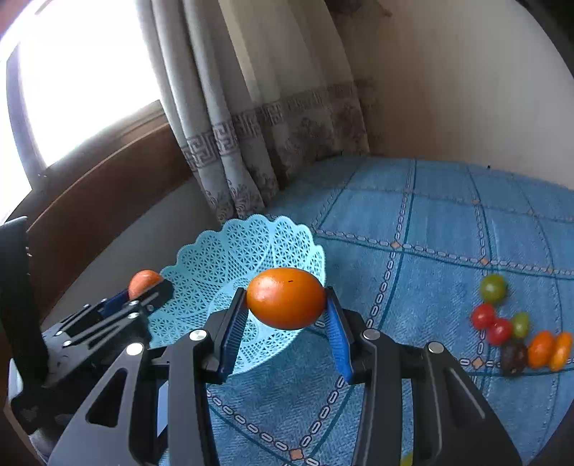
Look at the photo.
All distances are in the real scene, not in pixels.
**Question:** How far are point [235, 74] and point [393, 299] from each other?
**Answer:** 15.2 inches

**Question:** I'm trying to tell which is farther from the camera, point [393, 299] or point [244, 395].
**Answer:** Farther: point [393, 299]

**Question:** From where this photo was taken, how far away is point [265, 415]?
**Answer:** I'd estimate 5.9 inches.

